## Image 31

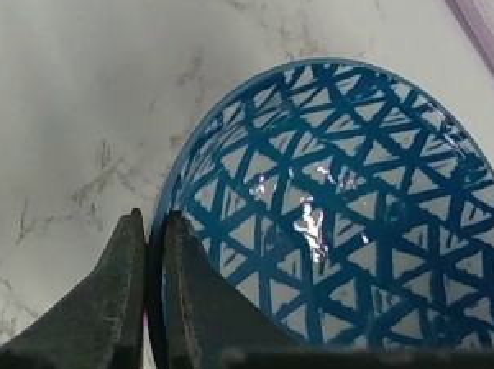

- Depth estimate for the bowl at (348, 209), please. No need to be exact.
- 21 cm
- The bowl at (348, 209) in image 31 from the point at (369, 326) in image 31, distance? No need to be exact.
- 4 cm
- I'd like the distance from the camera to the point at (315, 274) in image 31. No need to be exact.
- 21 cm
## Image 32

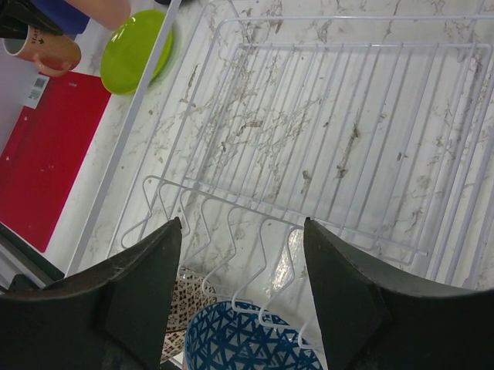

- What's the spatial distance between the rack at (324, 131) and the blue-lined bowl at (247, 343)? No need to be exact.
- 23 cm
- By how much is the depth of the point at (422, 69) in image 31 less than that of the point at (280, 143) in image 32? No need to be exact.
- 5 cm
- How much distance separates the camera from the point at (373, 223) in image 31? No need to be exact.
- 22 cm
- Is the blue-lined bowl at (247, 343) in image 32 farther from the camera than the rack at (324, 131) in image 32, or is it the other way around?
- the rack
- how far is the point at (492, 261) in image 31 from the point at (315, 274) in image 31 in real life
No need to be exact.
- 5 cm
